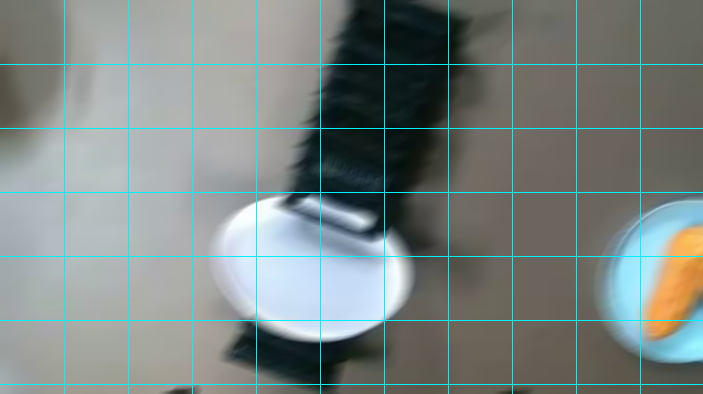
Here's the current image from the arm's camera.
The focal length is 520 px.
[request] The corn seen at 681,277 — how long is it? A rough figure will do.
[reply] 5 in
